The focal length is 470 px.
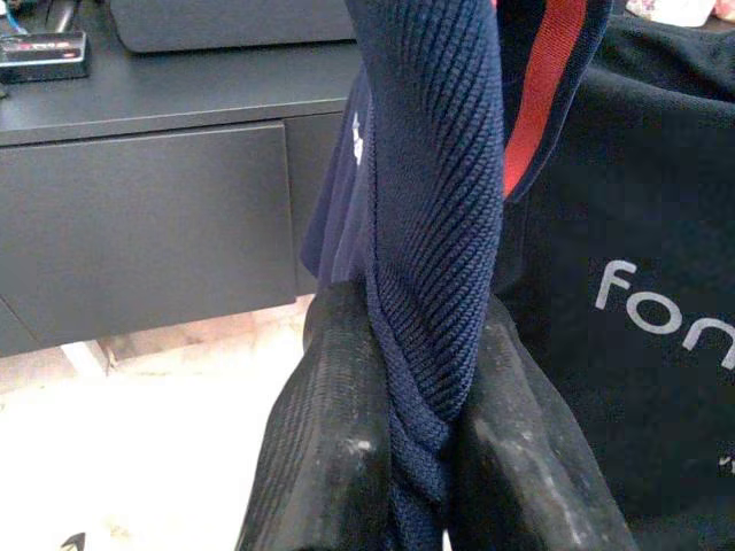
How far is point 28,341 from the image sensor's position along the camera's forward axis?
2.134ft

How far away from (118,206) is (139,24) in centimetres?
21.9

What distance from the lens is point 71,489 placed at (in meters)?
0.767

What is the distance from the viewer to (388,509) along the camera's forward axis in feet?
0.211

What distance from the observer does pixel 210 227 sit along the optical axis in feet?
1.921

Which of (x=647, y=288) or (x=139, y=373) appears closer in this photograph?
(x=647, y=288)

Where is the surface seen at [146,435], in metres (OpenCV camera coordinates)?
(-0.396, 0.282, 0.826)

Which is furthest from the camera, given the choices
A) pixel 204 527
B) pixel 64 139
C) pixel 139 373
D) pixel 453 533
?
pixel 139 373

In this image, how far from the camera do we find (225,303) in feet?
2.277

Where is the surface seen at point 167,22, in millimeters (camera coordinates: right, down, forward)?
(-242, -303, 555)

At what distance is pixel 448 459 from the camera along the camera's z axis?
0.064 metres

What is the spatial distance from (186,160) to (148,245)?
0.438 feet

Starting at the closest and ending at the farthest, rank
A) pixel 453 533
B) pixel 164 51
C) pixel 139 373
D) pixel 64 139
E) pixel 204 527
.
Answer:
pixel 453 533
pixel 64 139
pixel 164 51
pixel 204 527
pixel 139 373

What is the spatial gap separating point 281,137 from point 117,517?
654 mm

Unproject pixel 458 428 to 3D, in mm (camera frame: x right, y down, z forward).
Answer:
(12, 20, 63)

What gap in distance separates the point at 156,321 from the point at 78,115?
1.032 feet

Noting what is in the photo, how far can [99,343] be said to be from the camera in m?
0.875

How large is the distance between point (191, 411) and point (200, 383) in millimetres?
56

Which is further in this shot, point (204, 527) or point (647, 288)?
point (204, 527)

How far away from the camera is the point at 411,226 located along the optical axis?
6.1 centimetres

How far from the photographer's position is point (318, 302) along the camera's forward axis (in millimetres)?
80

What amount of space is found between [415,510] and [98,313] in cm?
69.7
